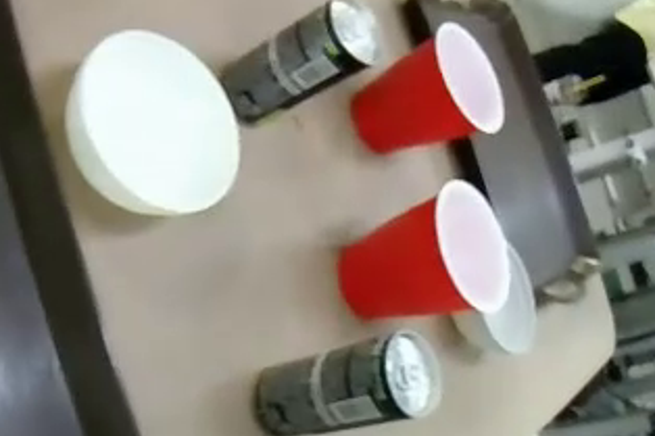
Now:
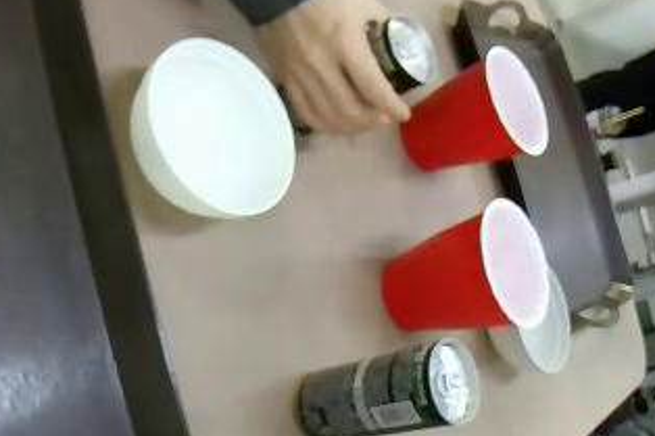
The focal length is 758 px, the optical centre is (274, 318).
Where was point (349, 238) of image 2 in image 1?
[302, 227]
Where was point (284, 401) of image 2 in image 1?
[242, 398]
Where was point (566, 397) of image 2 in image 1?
[534, 376]
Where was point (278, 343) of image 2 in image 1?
[232, 339]
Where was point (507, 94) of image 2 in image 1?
[460, 72]
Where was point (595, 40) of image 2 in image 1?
[553, 9]
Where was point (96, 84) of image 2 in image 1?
[29, 83]
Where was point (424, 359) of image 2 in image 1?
[381, 353]
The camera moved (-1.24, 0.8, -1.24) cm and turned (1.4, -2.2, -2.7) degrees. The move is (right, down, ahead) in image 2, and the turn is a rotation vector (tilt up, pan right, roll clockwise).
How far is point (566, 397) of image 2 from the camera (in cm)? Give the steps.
Same point in image 1: (534, 376)
Lens distortion: too large to triangulate
Depth by eye ≈ 81.2 cm
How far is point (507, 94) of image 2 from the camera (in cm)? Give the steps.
Same point in image 1: (460, 72)
Lens distortion: too large to triangulate
Depth by eye ≈ 60.4 cm
